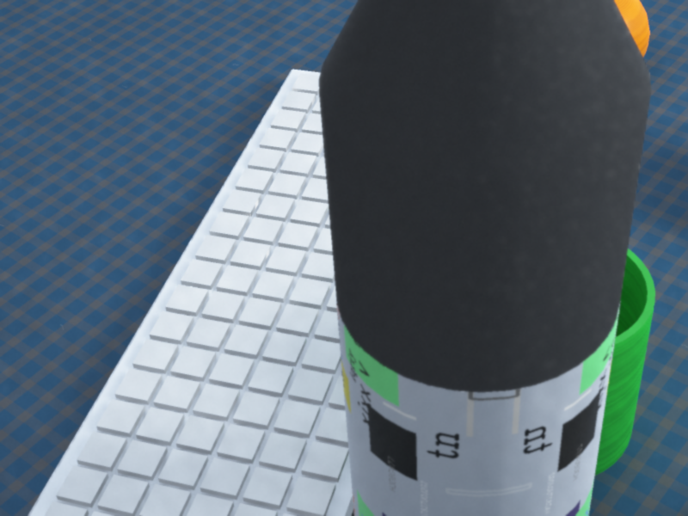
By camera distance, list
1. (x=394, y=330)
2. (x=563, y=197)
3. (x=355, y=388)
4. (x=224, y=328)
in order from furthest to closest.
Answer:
(x=224, y=328), (x=355, y=388), (x=394, y=330), (x=563, y=197)

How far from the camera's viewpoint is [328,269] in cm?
57.4

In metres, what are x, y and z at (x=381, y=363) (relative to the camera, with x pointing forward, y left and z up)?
(0.339, -0.011, -0.031)

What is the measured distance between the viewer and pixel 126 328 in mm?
575

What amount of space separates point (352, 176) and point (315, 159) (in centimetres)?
34.3

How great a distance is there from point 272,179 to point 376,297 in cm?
32.0

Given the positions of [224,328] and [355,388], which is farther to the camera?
[224,328]

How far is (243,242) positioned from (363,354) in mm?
255

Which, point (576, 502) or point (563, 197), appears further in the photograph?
point (576, 502)

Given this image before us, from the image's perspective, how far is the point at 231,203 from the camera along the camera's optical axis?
61.6 cm

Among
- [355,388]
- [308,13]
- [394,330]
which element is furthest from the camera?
[308,13]

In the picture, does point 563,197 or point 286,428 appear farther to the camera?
point 286,428

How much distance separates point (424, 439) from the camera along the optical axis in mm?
350

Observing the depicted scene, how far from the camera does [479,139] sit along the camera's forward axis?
27.5 centimetres

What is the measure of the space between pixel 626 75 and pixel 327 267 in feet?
0.988

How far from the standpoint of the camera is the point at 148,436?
1.647 ft

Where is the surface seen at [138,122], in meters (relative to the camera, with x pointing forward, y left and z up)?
(0.704, 0.125, 0.082)

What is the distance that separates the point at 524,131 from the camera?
275 mm

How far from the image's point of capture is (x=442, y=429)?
344 mm

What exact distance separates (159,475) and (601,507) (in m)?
0.186

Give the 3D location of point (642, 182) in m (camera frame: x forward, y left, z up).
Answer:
(0.636, -0.164, 0.041)

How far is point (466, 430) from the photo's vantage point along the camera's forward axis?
1.122 ft

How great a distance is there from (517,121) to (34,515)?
299 mm
